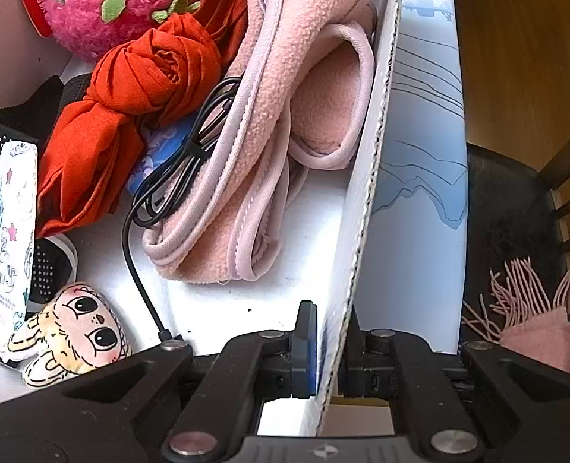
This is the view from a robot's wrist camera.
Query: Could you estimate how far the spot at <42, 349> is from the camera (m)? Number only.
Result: 0.170
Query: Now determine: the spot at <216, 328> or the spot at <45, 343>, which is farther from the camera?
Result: spot at <216, 328>
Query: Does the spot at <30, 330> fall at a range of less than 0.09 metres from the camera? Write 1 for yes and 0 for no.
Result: 0
